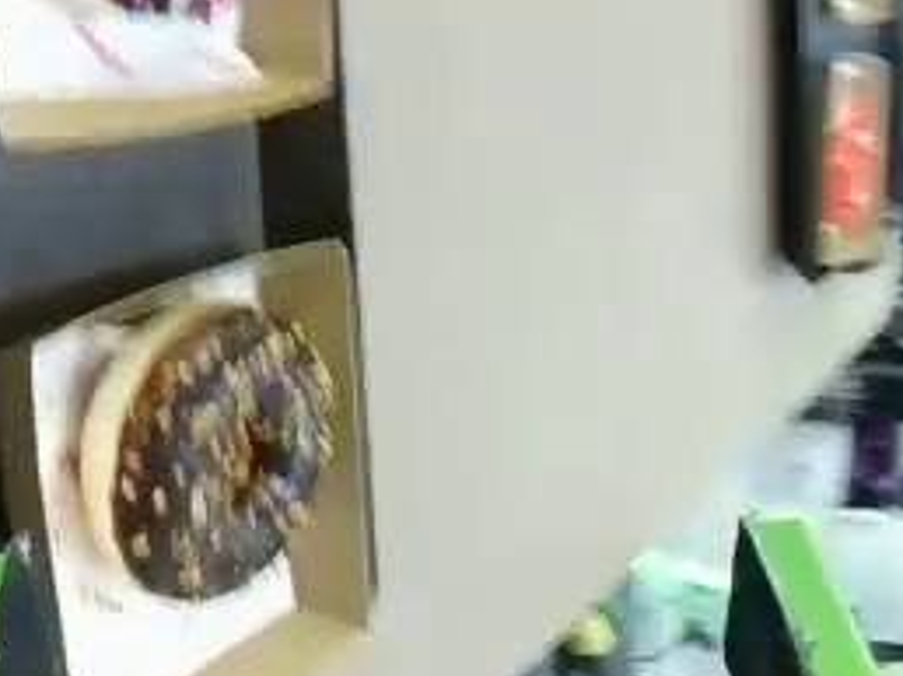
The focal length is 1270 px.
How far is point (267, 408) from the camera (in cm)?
36.5
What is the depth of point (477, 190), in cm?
53.2
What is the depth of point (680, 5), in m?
0.694
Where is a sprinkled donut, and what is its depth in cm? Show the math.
Pixel: (208, 415)
Edges: (154, 593), (248, 310)
Apparent span = √((248 - 154)² + (593 - 310)²) = 298 px
True span ≈ 8.6 cm
Distance from the camera = focal length · true span / apparent span = 1270 · 8.6 / 298 = 36.7 cm
